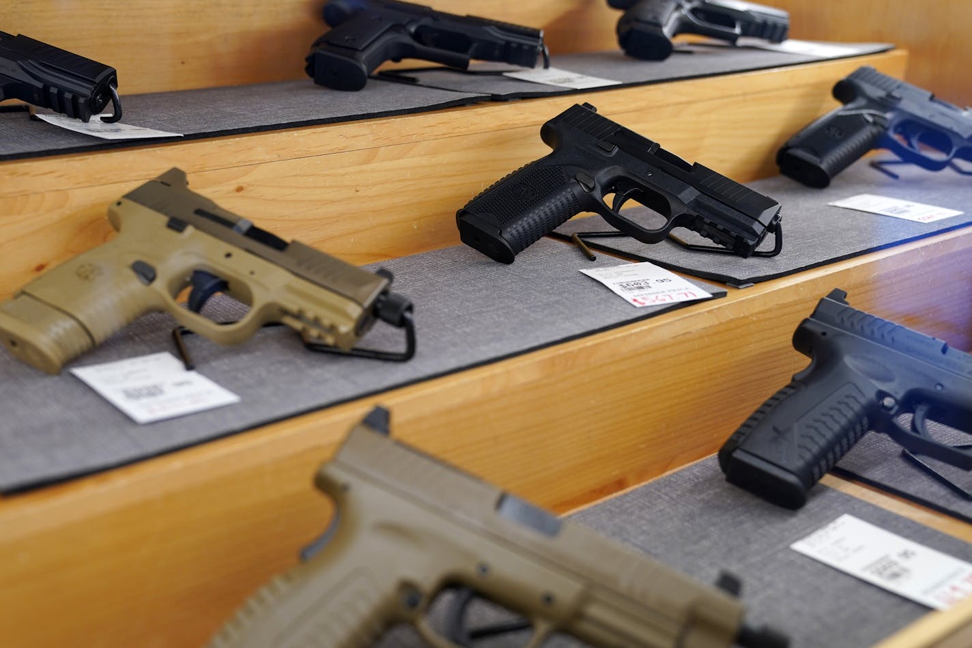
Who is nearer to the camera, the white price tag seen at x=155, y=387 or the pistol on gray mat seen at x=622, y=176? the white price tag
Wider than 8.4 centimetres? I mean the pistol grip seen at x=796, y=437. no
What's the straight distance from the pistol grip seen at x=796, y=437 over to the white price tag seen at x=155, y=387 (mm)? 365 millimetres
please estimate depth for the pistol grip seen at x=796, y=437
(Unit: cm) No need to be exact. 95 centimetres
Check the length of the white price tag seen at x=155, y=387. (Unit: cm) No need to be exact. 9 centimetres
